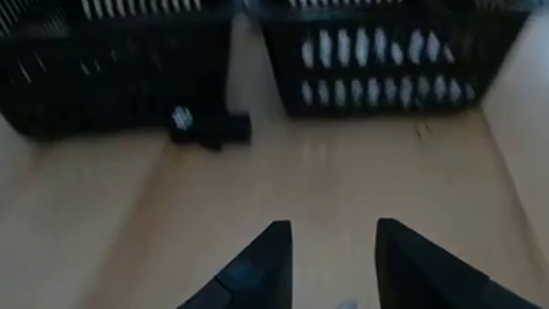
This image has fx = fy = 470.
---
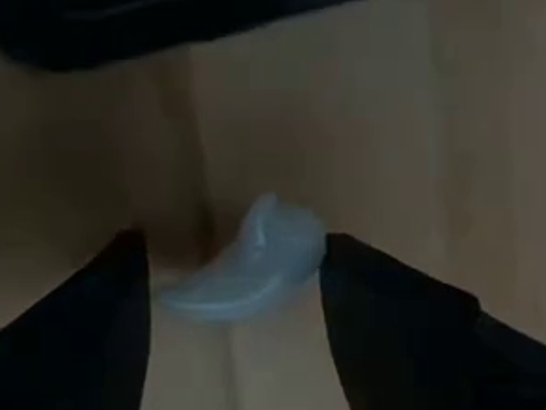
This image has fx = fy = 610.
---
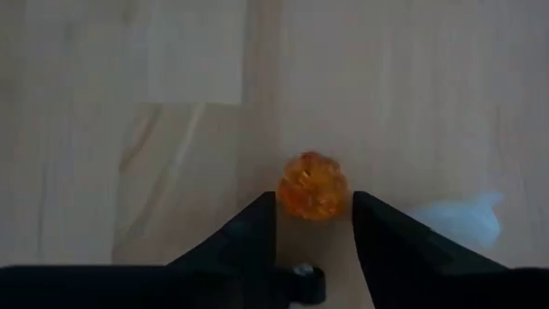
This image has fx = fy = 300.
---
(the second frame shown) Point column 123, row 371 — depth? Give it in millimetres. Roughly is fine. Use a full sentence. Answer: Point column 123, row 371 lies at roughly 79 millimeters from the camera.
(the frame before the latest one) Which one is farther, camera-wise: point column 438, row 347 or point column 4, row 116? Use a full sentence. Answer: Between point column 438, row 347 and point column 4, row 116, the greater distance from the camera belongs to point column 4, row 116.
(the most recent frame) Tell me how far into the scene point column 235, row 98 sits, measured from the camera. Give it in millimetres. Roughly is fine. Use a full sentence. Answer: Measured from the camera, point column 235, row 98 is 114 millimeters away.
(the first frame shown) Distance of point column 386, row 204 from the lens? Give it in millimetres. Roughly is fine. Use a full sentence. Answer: The distance between the lens and point column 386, row 204 is 170 millimeters.
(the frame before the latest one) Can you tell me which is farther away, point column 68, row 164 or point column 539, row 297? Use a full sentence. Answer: Looking at point column 68, row 164 and point column 539, row 297, the one further back is point column 539, row 297.
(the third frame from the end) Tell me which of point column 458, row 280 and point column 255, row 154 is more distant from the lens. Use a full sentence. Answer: Of point column 458, row 280 and point column 255, row 154, the more distant from the viewpoint is point column 255, row 154.
